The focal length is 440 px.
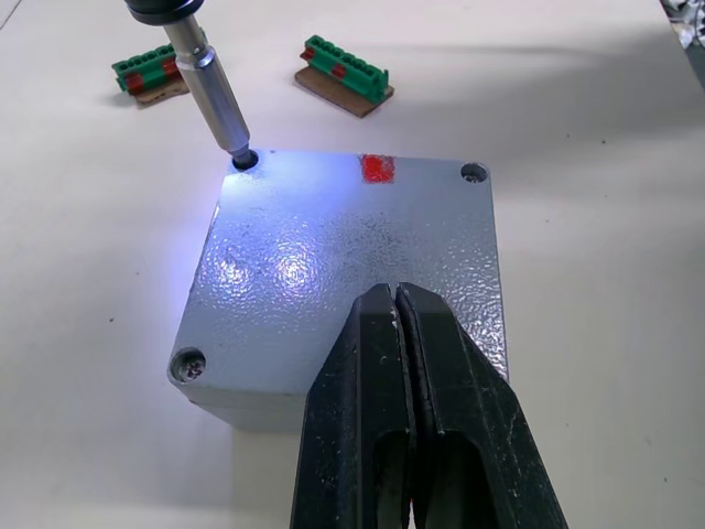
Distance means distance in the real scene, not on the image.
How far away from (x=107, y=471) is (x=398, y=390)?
104 millimetres

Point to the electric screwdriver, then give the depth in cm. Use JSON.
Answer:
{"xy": [209, 87], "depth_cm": 9.7}

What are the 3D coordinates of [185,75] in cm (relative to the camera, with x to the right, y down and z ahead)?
(-3.6, -4.1, 9.3)

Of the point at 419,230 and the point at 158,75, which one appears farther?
the point at 158,75

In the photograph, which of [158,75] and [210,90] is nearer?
[210,90]

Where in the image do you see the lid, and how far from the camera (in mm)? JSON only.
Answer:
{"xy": [329, 254], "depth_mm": 107}

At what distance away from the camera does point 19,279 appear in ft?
0.509

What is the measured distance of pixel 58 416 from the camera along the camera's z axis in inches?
5.10

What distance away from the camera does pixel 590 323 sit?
0.463 ft

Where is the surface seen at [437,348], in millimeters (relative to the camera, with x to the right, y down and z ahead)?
(14, 13, 69)

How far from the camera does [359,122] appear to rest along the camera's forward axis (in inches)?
7.86

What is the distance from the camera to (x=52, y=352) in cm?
14.0

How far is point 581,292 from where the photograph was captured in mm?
147

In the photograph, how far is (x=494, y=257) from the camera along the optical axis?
0.347 feet

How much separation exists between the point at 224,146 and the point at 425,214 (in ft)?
0.182

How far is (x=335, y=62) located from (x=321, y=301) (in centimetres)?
14.0

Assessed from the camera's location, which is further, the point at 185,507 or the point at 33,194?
the point at 33,194

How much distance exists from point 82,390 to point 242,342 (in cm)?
7.5

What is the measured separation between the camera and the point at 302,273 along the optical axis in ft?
0.340
